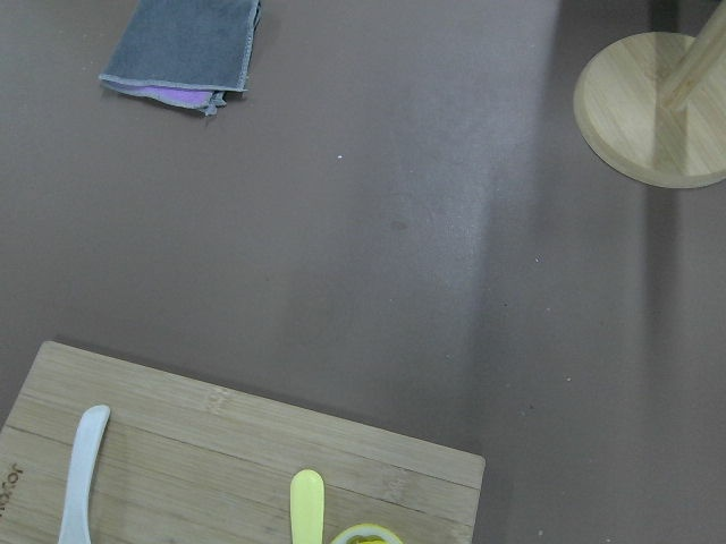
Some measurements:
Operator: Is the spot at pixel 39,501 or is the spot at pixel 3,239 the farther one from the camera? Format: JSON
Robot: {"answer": "spot at pixel 3,239"}
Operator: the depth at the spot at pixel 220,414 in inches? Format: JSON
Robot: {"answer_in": 14.2}
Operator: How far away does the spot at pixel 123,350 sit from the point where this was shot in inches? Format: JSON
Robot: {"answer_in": 15.7}
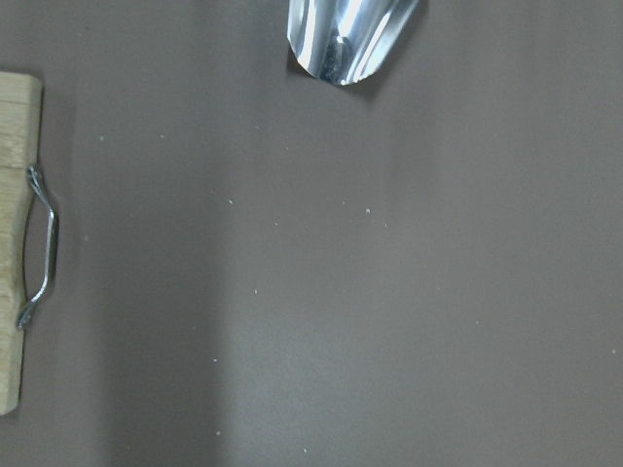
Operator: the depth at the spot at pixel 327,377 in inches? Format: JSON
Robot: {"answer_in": 13.6}
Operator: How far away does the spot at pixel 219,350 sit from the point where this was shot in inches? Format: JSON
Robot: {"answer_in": 13.4}
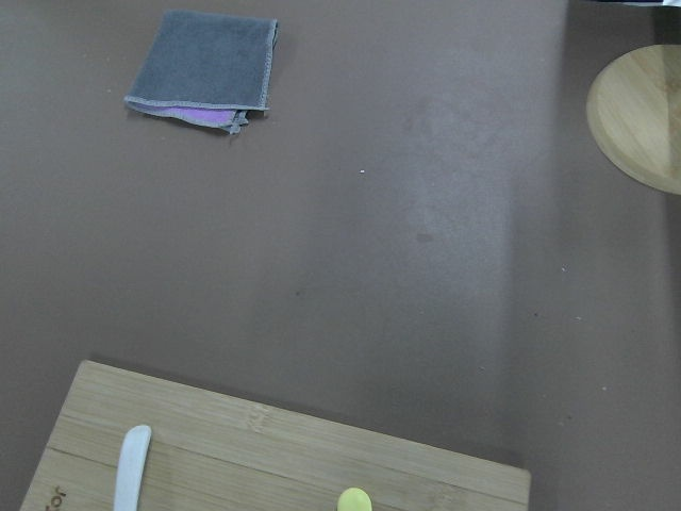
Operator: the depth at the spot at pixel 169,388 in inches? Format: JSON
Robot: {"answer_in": 14.0}
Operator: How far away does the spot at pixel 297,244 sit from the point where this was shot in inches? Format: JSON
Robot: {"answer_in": 16.1}
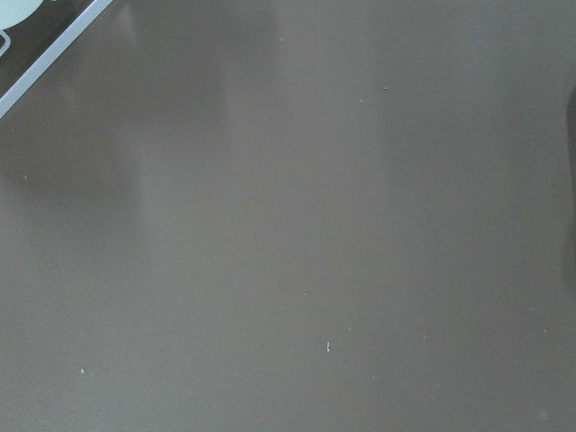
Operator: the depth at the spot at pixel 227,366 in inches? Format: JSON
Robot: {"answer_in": 13.0}
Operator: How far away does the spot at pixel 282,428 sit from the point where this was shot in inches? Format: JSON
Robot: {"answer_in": 13.0}
